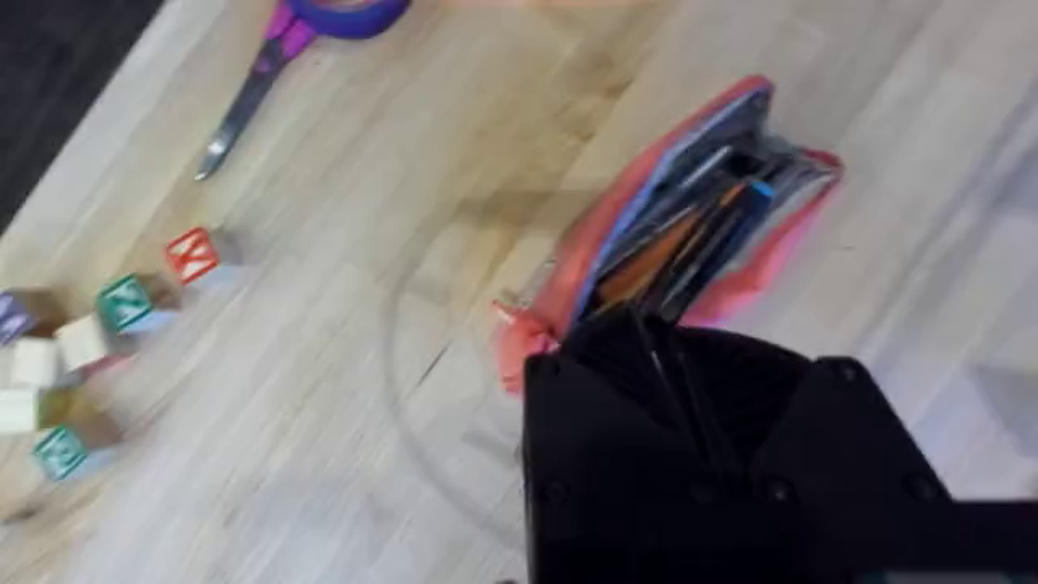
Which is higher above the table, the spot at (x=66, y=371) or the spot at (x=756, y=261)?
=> spot at (x=756, y=261)
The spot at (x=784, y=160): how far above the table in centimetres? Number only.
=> 4.8
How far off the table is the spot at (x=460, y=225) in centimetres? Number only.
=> 0.0
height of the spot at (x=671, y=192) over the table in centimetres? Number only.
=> 4.2
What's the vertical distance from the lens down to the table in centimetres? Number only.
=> 40.2
